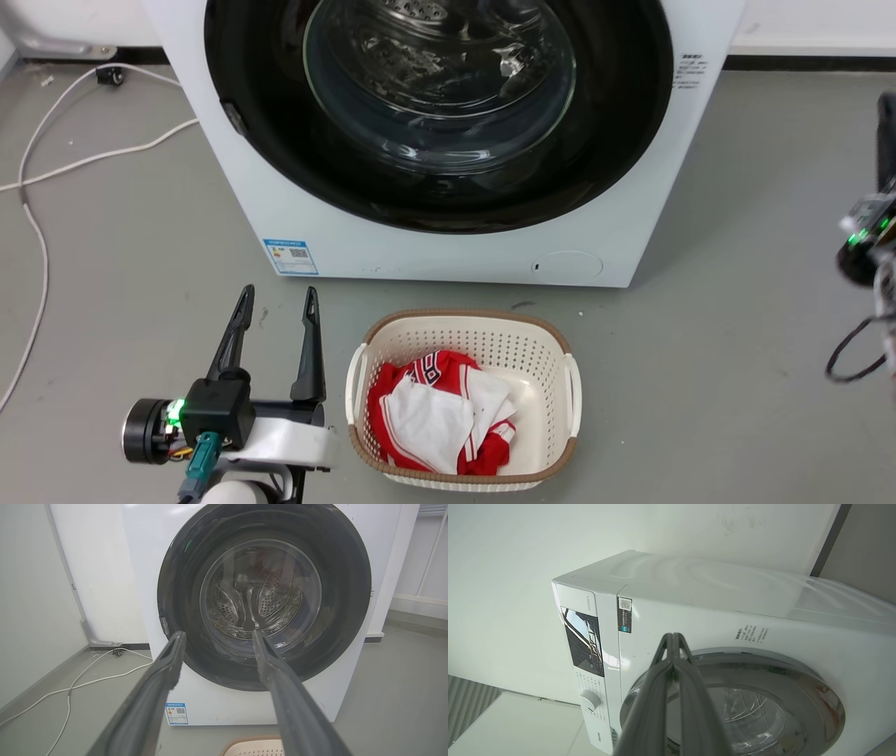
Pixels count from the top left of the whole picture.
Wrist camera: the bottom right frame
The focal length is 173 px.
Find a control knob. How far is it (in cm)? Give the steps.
Pixel: (589, 700)
Opposite edges: (580, 693), (596, 707)
Size in pixels = sqrt((596 - 580)^2 + (707 - 693)^2) = 21 px
True size: about 5.6 cm
Depth = focal length * true size / size in pixels = 173 * 5.6 / 21 = 46.1 cm
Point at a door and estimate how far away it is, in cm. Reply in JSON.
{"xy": [763, 714], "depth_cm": 46.2}
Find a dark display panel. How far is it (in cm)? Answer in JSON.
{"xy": [582, 640], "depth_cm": 35.8}
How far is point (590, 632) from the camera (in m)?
0.343
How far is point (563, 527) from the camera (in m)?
0.743
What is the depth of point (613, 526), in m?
0.791
